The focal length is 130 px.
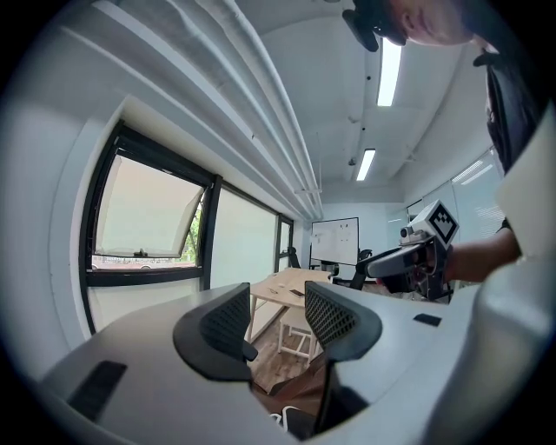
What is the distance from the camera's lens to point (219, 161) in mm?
946

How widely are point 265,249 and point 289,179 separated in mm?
1258

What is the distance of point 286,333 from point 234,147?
2228mm

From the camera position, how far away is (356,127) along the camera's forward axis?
1.896m

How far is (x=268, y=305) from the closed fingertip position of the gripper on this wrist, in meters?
2.465

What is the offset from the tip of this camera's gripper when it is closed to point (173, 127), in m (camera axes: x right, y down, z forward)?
(-0.614, -0.596, 0.437)

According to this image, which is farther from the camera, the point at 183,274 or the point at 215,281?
the point at 215,281

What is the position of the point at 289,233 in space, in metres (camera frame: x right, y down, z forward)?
(0.335, 0.355, 3.453)

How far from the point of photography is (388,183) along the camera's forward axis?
11.295 ft

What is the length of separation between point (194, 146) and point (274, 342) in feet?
7.041

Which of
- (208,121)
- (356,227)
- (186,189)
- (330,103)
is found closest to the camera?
(208,121)

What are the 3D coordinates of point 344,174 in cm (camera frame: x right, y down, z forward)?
(206.3, -140.6, 363.6)

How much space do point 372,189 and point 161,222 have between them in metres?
5.017

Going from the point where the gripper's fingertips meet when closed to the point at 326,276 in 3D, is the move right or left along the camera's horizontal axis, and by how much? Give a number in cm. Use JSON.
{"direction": "right", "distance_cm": 67.5}

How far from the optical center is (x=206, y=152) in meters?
0.823

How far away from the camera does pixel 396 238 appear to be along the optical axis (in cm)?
309.2

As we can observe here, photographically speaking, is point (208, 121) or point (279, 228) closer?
point (208, 121)

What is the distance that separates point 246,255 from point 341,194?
3674 mm

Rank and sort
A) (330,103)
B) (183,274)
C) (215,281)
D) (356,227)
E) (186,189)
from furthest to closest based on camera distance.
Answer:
(356,227) → (330,103) → (215,281) → (186,189) → (183,274)

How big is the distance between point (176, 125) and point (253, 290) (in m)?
1.386

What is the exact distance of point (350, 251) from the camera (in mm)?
2280

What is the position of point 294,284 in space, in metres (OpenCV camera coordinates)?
(0.199, 0.722, 1.366)

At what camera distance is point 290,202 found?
8.347ft

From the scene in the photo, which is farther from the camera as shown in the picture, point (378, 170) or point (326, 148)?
point (378, 170)

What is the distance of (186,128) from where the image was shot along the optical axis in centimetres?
60.5

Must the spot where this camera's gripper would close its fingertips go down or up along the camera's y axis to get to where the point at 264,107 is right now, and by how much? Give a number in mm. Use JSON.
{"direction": "up", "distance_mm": 837}

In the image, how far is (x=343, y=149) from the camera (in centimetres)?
262.8
